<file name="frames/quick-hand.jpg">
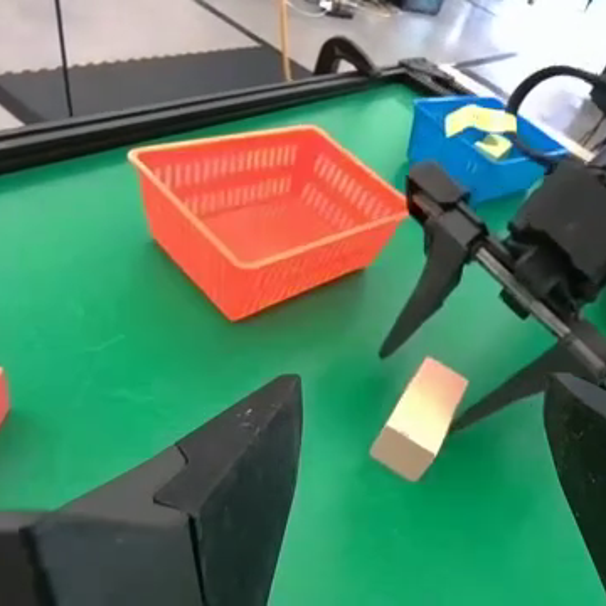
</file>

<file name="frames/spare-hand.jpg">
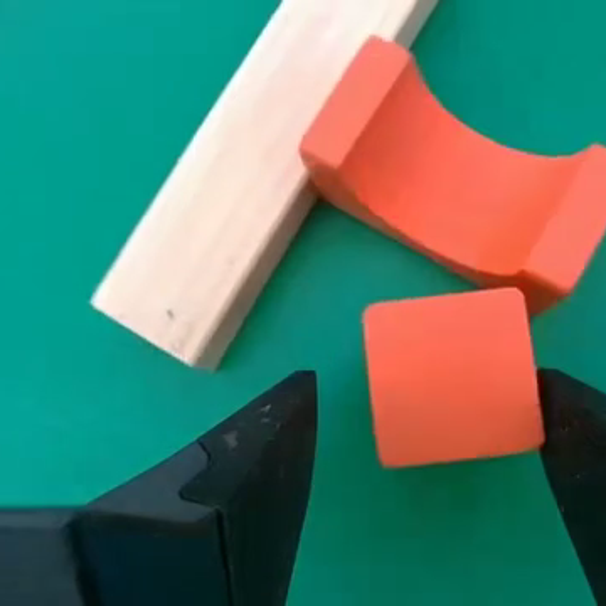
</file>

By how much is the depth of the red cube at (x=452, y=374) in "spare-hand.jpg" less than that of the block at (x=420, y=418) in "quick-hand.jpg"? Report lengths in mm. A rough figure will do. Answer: 195 mm
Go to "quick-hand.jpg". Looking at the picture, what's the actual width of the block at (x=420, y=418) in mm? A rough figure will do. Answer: About 30 mm
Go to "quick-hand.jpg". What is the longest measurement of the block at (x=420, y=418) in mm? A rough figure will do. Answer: About 68 mm
